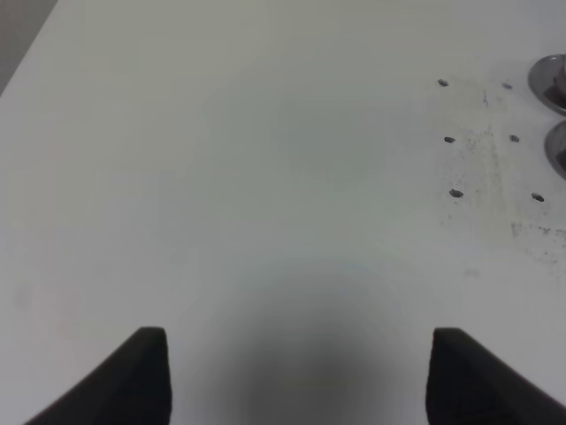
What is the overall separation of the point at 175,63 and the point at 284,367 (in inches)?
12.75

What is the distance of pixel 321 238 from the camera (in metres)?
0.421

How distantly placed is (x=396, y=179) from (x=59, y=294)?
0.280 m

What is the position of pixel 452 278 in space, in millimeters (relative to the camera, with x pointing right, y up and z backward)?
(124, -47, -407)

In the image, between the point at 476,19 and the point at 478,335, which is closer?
the point at 478,335

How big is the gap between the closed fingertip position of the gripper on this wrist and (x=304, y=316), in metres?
0.261

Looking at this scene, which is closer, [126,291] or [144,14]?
[126,291]

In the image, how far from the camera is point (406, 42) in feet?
1.881

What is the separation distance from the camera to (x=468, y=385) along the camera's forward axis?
9.7 centimetres

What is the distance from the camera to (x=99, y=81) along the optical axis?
50.9 cm

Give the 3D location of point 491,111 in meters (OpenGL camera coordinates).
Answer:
(0.195, 0.100, -0.519)

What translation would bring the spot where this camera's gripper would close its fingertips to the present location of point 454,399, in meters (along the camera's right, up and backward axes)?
(0.025, -0.001, 0.031)

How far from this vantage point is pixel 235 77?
0.525 metres

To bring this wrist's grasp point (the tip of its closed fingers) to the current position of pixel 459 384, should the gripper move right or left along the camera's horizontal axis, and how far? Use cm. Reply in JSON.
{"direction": "right", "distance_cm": 2.6}

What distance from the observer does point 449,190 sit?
457mm

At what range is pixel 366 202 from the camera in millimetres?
445

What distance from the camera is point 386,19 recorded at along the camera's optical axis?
23.52 inches

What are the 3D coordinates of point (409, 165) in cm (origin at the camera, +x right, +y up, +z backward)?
(10.7, 4.4, -47.1)

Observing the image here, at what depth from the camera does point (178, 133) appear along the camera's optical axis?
47.7cm

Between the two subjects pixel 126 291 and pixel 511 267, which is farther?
pixel 511 267

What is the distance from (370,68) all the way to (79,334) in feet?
1.209

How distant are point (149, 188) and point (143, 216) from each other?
0.029 meters

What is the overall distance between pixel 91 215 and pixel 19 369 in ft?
0.408

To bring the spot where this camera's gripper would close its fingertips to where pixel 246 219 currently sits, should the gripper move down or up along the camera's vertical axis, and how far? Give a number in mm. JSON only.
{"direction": "up", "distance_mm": 28}

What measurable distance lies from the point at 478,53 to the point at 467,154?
0.151 meters

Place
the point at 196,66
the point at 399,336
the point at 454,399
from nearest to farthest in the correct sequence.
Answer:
the point at 454,399, the point at 399,336, the point at 196,66

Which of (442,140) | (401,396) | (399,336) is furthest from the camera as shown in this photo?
(442,140)
